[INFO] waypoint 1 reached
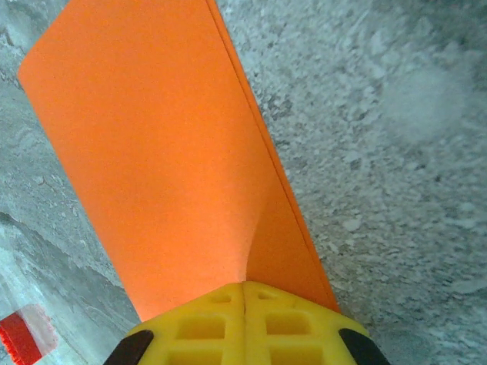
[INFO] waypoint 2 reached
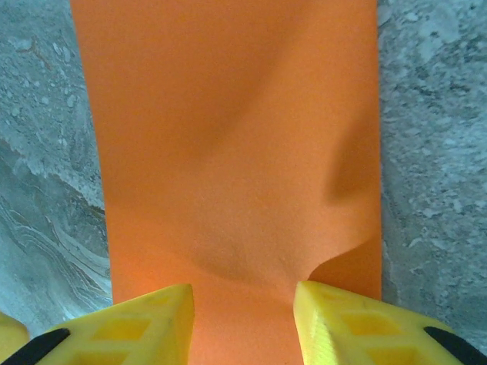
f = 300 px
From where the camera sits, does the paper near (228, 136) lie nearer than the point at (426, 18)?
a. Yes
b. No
b.
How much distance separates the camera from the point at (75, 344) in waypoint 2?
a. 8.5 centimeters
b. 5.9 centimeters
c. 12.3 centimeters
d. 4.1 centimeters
b.
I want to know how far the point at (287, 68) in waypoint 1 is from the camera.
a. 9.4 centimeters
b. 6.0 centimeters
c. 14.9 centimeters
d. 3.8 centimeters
b.
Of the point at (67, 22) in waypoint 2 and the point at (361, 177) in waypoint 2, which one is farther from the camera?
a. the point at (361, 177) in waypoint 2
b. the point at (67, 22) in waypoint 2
b.
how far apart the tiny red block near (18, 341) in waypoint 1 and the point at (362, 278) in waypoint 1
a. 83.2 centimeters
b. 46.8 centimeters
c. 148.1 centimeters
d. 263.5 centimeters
b.
